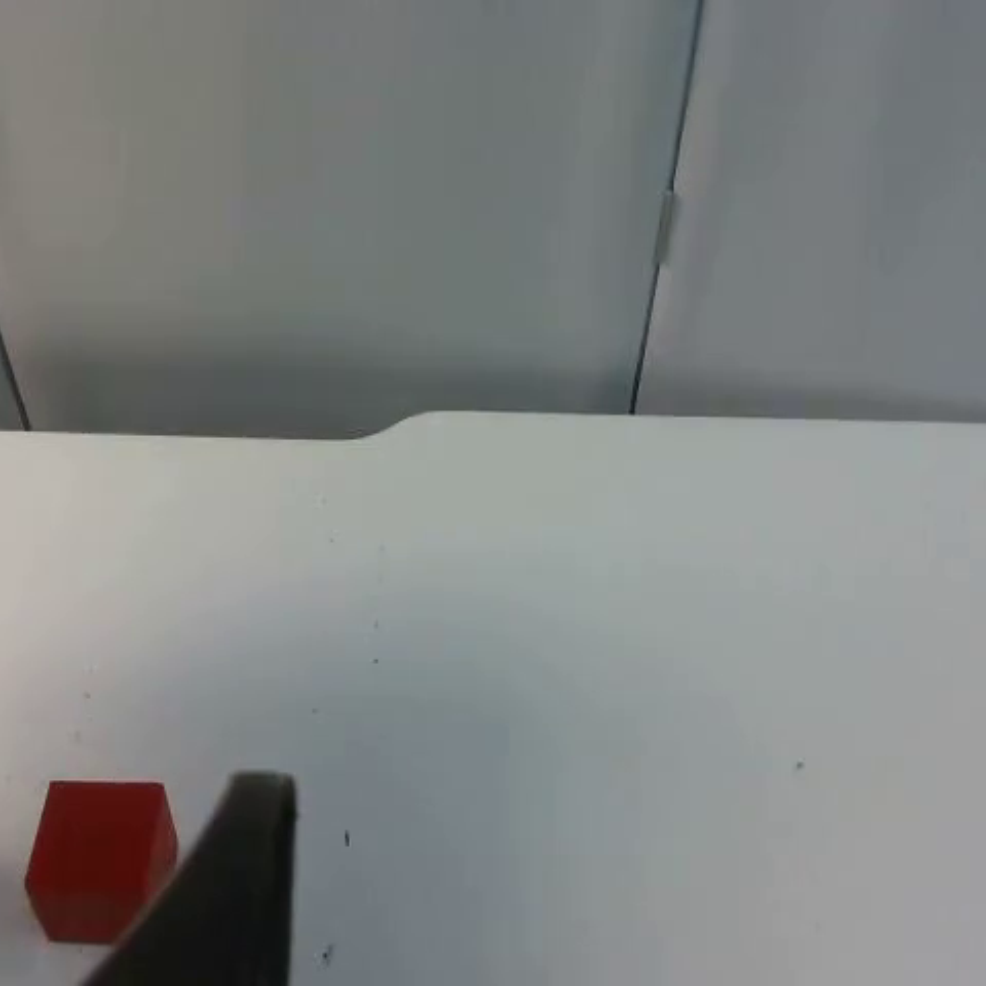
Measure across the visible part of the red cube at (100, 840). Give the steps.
Actual span: about 6.6 cm
Edge pixels: (98, 942), (102, 784)
Apparent span = sqrt((102 - 98)^2 + (942 - 784)^2) = 158 px
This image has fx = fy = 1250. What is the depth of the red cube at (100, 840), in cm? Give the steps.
Depth = focal length * actual span / apparent span = 1250 * 6.6 / 158 = 52.2 cm
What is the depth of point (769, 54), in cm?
62.7
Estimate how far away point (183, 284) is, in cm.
76.4
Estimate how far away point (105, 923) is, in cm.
52.4
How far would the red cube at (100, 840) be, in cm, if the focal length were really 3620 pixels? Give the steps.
Depth = focal length * actual span / apparent span = 3620 * 6.6 / 158 = 151.2 cm
